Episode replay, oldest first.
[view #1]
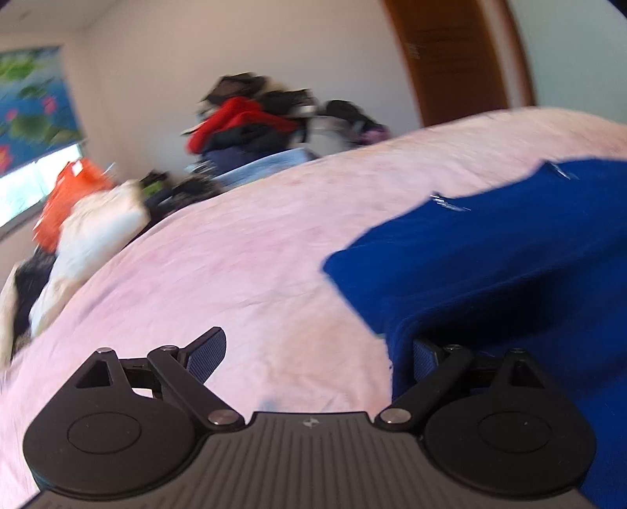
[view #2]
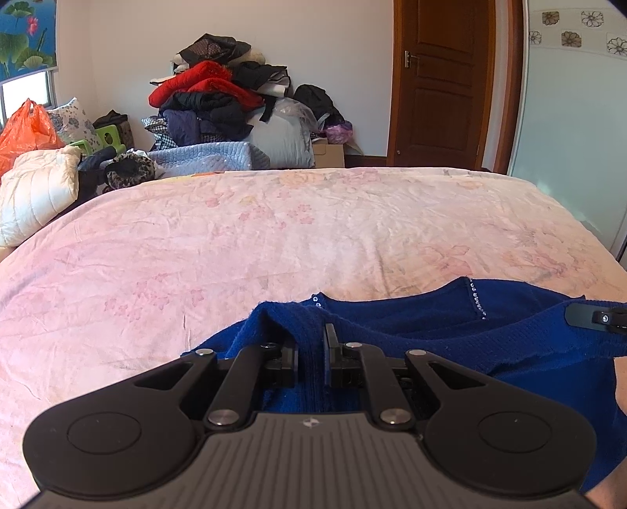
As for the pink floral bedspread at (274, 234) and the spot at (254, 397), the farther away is the pink floral bedspread at (274, 234).
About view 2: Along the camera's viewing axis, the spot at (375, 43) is 175 cm out.
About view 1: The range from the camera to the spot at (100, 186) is 80 cm.
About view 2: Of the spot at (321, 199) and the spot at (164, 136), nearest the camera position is the spot at (321, 199).
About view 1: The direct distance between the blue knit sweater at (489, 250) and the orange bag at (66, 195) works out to 118 cm.
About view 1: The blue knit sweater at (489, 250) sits 19 cm from the camera.
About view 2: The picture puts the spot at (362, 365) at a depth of 9 cm.
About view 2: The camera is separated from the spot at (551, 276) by 34 cm.
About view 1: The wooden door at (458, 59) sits 175 cm from the camera.
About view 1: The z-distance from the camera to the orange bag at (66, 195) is 76 cm.
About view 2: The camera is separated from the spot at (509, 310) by 29 cm.
